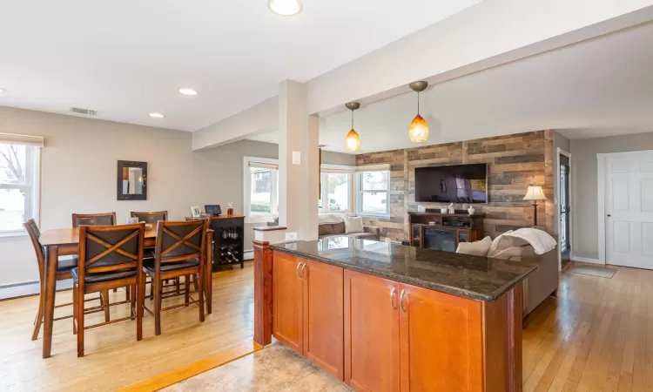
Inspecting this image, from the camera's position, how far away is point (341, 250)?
7.38ft

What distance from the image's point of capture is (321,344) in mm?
2066

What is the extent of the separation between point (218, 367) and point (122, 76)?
2.66m

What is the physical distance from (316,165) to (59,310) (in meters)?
3.15

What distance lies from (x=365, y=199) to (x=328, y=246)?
18.6ft

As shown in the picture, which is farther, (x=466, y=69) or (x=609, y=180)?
(x=609, y=180)

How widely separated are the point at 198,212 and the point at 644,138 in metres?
7.48

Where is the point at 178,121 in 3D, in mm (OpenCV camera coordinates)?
(-2152, -1086, 4625)

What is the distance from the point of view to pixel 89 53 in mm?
2482

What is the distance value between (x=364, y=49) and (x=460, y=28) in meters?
0.72

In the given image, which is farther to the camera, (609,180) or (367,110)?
(609,180)

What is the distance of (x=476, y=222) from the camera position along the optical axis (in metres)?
5.56

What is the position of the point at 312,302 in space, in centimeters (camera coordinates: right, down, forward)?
(-10, 72, 213)

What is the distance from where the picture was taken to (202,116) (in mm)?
4336

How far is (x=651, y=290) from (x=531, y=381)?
3.47 metres

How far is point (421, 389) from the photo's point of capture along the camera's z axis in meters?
1.51

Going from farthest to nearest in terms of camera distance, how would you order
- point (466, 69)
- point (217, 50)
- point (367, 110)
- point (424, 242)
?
1. point (424, 242)
2. point (367, 110)
3. point (217, 50)
4. point (466, 69)

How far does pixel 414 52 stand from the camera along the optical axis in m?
2.16

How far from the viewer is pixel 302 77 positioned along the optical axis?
2.93 metres

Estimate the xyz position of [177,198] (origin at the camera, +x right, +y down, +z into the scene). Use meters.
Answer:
(-2.45, 0.04, 5.21)

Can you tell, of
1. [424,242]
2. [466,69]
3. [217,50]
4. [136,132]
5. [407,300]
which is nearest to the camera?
[407,300]

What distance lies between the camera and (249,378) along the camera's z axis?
2102mm

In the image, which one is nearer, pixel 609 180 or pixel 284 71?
pixel 284 71
